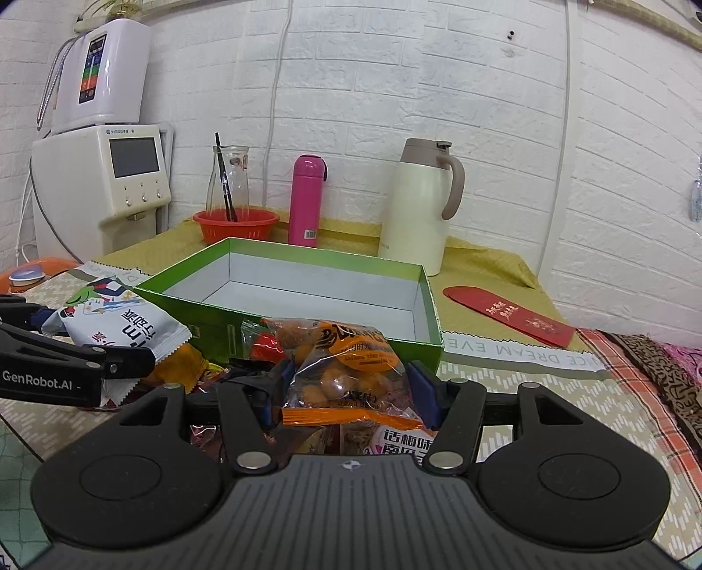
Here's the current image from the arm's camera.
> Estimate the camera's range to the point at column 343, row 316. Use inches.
16.2 in.
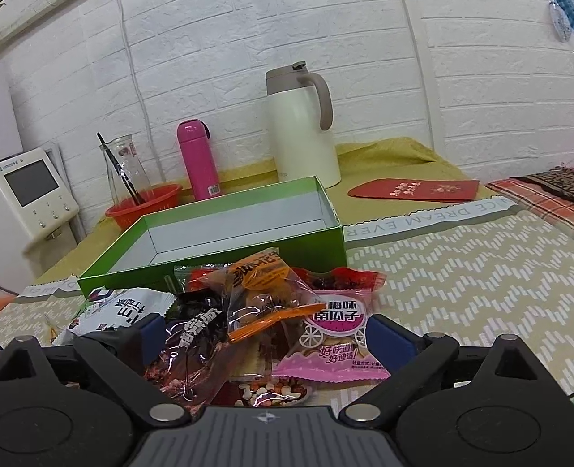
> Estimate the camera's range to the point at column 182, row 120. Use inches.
28.8 in.
